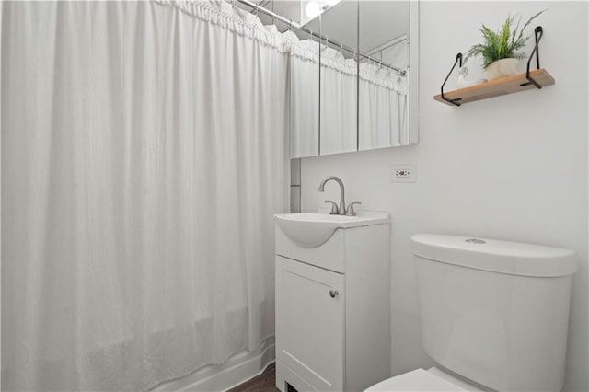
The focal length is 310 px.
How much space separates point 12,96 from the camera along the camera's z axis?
3.45 feet

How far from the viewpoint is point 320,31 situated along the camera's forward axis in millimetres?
1771

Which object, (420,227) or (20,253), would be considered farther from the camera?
(420,227)

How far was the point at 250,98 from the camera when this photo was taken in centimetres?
171

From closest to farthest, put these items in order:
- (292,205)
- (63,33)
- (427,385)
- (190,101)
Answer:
(427,385) < (63,33) < (190,101) < (292,205)

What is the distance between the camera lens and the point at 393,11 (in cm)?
139

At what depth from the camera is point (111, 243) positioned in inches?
49.4

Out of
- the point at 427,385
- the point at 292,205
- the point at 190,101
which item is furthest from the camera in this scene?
the point at 292,205

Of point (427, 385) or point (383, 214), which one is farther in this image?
point (383, 214)

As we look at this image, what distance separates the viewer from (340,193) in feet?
5.56

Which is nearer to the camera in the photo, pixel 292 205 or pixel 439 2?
pixel 439 2

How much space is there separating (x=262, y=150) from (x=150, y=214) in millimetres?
711

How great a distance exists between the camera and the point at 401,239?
140cm

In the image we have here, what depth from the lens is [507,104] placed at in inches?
42.9

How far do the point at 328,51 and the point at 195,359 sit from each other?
5.80 ft

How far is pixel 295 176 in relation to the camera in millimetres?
2006

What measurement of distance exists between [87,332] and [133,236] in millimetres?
398

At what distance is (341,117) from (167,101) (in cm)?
88

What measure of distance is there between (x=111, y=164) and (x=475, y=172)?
4.77 ft

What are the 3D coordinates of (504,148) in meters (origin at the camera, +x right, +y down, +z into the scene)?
(0.76, -0.17, 1.10)

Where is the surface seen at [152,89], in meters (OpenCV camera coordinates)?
(-0.63, -0.47, 1.36)

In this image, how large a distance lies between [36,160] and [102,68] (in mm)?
438

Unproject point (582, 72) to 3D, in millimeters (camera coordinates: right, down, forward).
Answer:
(884, -381, 938)
